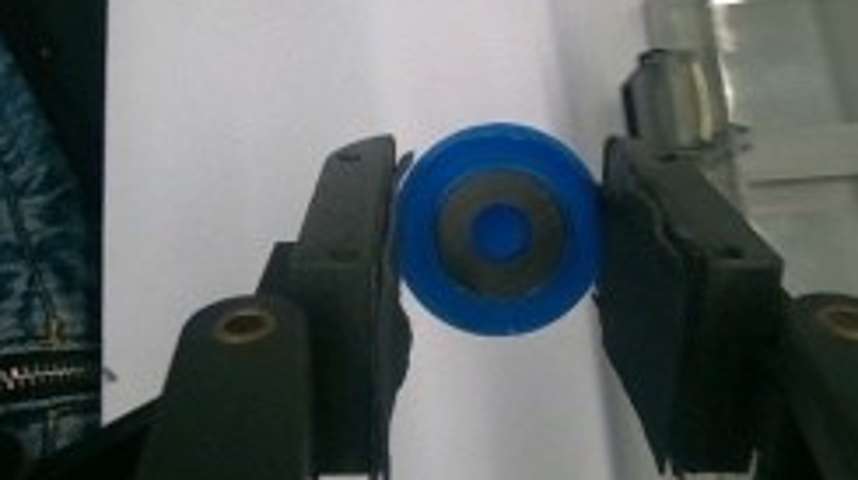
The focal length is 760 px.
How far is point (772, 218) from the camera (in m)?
0.175
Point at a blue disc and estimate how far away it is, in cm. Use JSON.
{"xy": [499, 204], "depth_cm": 8.7}
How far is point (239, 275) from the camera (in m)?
0.170
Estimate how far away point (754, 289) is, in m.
0.068
